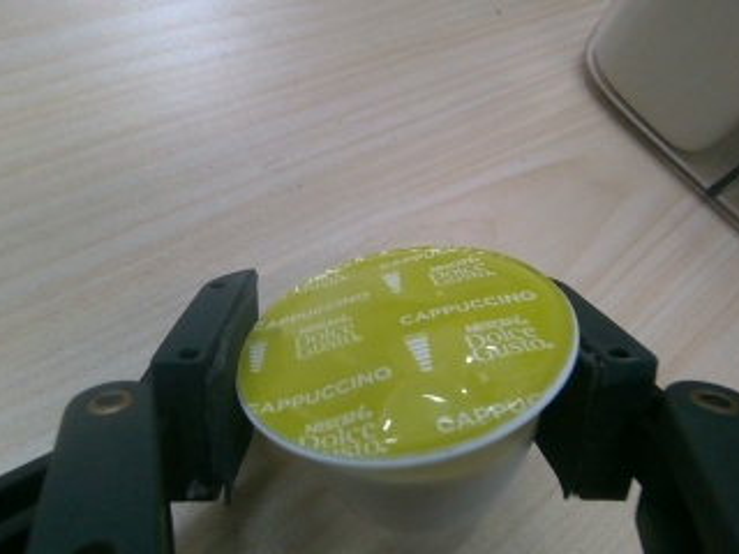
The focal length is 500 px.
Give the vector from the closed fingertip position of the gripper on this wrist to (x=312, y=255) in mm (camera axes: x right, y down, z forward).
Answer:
(-16, -13, 20)

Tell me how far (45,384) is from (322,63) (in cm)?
13.0

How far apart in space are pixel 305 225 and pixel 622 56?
0.436ft

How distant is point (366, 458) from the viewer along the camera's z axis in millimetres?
61

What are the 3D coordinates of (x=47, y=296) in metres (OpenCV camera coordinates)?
(-0.076, 0.005, 0.112)

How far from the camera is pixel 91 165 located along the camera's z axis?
131 millimetres

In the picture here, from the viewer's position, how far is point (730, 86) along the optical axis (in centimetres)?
16.3

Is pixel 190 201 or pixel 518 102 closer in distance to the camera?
pixel 190 201

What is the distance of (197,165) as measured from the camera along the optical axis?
139 mm

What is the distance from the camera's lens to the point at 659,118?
18.3 cm

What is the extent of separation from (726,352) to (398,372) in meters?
0.129

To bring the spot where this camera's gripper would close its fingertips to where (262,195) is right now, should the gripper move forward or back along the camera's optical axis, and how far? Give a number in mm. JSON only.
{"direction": "forward", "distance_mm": 26}

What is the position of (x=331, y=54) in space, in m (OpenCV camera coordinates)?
(-0.014, -0.078, 0.175)

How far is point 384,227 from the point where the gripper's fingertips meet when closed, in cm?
3.8

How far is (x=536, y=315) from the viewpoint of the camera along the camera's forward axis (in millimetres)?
75

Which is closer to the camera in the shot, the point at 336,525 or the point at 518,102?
the point at 336,525

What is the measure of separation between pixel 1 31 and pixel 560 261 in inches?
7.28

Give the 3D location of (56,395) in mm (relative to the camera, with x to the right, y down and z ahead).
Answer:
(-67, 26, 102)

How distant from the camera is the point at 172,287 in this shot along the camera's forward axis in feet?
0.395

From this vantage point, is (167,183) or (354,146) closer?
(167,183)

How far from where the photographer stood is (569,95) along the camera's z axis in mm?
195

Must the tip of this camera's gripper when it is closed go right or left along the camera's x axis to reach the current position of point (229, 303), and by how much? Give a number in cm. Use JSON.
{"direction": "left", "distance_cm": 2.4}

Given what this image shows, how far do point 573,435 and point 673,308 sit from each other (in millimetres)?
101

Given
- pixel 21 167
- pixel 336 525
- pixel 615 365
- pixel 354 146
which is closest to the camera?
pixel 615 365

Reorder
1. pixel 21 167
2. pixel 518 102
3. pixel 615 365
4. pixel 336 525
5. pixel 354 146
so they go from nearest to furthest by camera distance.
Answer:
pixel 615 365
pixel 336 525
pixel 21 167
pixel 354 146
pixel 518 102

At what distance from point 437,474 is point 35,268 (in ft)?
0.346

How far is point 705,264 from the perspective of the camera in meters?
0.167
